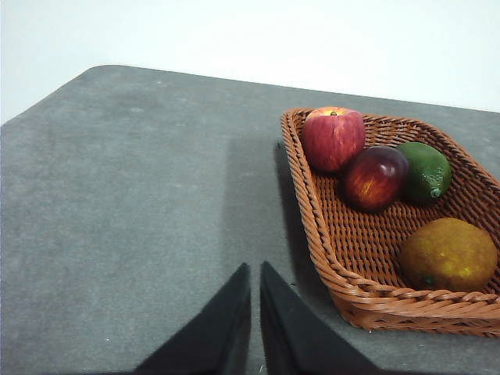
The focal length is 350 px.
Viewing this photo upside down, on which side of the apple does the yellowish fruit appear: right or left? -> left
If the apple started tipping sideways toward the yellowish fruit, which side of the apple, right or left as the camera sees it, would need a brace? -> right
Suppose a leash fixed at the camera lets a toy go as far as the apple at most. Could the toy get to the yellowish fruit? -> yes
With pixel x increasing to the right, is the green fruit at 424,171's x-coordinate minus the image centre's x negative or positive? -> positive
Suppose one were moved onto the camera's line of sight to the other, both keeping their distances. Which of the apple or the yellowish fruit would do the blocking? -> the yellowish fruit
